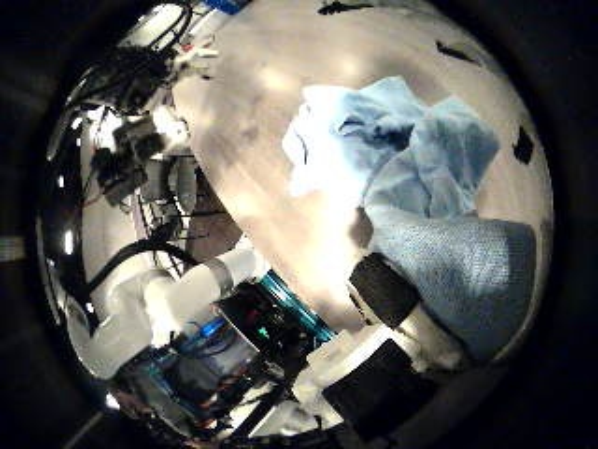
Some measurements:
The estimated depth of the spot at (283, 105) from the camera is 20 cm.
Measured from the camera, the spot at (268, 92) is 20 cm away.
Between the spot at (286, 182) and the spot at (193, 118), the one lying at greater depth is the spot at (193, 118).
